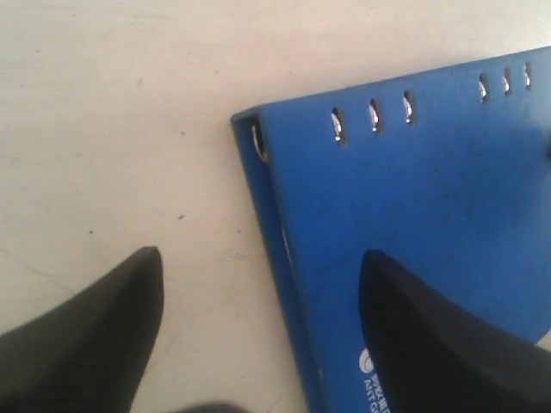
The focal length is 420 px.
How far back from the spot at <97, 272> is the spot at <253, 258> along the optical axis? Reply in plain English. Answer: Relative to the spot at <97, 272>, the spot at <253, 258> is further back by 2.7 centimetres.
For the spot at <210, 386> and the spot at <375, 329>, how much farther from the camera is the first? Reply in plain English. Answer: Along the optical axis, the spot at <210, 386> is offset behind the spot at <375, 329> by 3.3 centimetres.
The spot at <58, 221> or the spot at <281, 314>, farther from camera? Reply in plain English. Answer: Of the spot at <58, 221> and the spot at <281, 314>, the more distant from the viewpoint is the spot at <281, 314>.
